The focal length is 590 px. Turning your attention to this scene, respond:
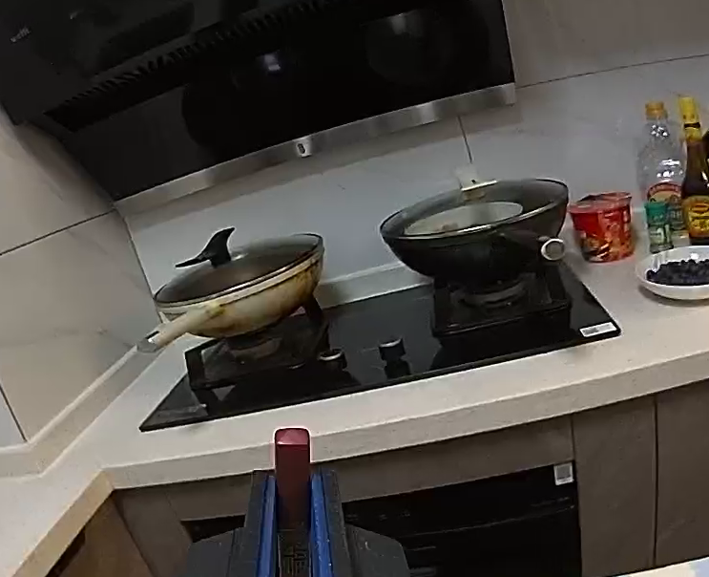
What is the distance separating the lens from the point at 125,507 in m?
0.84

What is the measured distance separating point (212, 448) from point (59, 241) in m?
0.57

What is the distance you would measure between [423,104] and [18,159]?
0.79 m

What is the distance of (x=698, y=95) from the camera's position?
1.10m

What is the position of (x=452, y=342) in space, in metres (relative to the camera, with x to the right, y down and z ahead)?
(0.152, 0.082, 0.906)

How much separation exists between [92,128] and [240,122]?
1.019ft

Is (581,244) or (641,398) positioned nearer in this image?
(641,398)

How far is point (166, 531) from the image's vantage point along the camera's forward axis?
84.7cm

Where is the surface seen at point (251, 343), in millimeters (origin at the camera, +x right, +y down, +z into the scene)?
(-186, 99, 1057)

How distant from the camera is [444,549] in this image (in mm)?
801

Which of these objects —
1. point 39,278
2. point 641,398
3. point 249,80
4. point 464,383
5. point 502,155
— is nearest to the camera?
point 641,398

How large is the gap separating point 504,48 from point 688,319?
591mm

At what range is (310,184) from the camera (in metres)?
1.26

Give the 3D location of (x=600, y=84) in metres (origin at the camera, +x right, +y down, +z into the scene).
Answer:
(0.525, -0.437, 1.129)

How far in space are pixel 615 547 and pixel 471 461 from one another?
287 mm

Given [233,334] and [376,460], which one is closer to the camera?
[376,460]

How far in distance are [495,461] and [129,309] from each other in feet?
2.89

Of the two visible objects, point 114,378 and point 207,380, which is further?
point 114,378

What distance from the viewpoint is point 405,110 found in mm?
1134

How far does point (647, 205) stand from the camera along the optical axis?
104.0 centimetres

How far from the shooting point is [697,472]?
714mm

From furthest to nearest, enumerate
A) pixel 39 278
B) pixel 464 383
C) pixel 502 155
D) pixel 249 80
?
1. pixel 502 155
2. pixel 249 80
3. pixel 39 278
4. pixel 464 383

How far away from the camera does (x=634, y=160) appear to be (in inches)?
45.69
